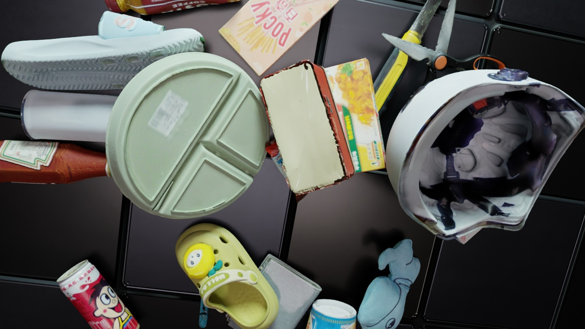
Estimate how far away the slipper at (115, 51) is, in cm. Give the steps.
Edge pixels: (24, 83), (191, 28)
Physical span across the view ≈ 22.8 cm
Apparent span = √((191 - 24)² + (83 - 28)²) = 176 px
Focal length ≈ 420 px
Depth = focal length · physical span / apparent span = 420 · 22.8 / 176 = 54.4 cm
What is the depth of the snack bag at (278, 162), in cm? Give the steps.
Edge pixels: (268, 142), (302, 199)
Physical span across the view ≈ 10.0 cm
Apparent span = √((302 - 268)² + (199 - 142)²) = 66 px
Depth = focal length · physical span / apparent span = 420 · 10.0 / 66 = 63.6 cm
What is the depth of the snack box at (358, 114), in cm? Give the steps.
Edge pixels: (346, 62), (373, 170)
Physical span across the view ≈ 15.8 cm
Apparent span = √((373 - 346)² + (170 - 62)²) = 111 px
Depth = focal length · physical span / apparent span = 420 · 15.8 / 111 = 59.8 cm
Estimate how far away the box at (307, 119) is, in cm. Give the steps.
Edge pixels: (282, 69), (320, 188)
Physical span across the view ≈ 17.0 cm
Apparent span = √((320 - 282)² + (188 - 69)²) = 125 px
Depth = focal length · physical span / apparent span = 420 · 17.0 / 125 = 57.1 cm
